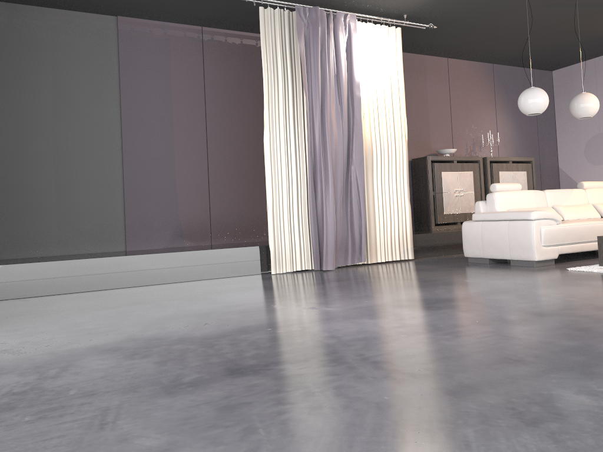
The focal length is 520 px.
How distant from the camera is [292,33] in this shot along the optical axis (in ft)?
18.8

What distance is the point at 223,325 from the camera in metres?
2.90

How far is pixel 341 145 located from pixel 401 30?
2.24 meters

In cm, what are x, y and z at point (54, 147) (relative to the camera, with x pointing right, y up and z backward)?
(-267, 57, -564)

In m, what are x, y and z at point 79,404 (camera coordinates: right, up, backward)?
(-0.73, -0.67, -1.71)

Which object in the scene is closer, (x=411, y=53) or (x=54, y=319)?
(x=54, y=319)

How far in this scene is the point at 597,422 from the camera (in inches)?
53.7

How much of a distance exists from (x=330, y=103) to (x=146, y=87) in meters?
2.18

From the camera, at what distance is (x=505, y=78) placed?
886 cm

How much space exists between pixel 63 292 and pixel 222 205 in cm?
225

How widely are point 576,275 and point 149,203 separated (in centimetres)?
442

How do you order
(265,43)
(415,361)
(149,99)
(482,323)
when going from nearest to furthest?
1. (415,361)
2. (482,323)
3. (265,43)
4. (149,99)

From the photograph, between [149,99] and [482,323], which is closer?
[482,323]

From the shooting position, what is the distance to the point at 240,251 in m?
5.46

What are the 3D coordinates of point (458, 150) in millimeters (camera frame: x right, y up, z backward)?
(2491, 783, -8278)

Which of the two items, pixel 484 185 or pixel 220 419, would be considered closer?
pixel 220 419

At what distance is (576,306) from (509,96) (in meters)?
6.71

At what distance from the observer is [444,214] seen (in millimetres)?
7541

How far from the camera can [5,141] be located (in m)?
5.43

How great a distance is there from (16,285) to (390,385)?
3913mm

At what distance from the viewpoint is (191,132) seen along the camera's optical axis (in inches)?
249

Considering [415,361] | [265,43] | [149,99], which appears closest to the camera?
[415,361]

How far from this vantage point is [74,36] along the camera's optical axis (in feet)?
19.0
